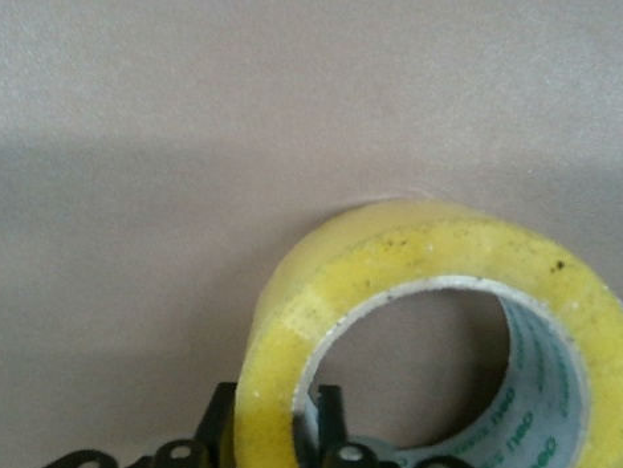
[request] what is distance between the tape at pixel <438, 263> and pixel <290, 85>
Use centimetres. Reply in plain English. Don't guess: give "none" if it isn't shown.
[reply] Looks like 7.4 centimeters.
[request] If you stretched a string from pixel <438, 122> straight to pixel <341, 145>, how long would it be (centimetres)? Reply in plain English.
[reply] They're about 3.1 centimeters apart.
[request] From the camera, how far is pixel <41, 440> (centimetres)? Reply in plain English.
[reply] That's 17.7 centimeters.
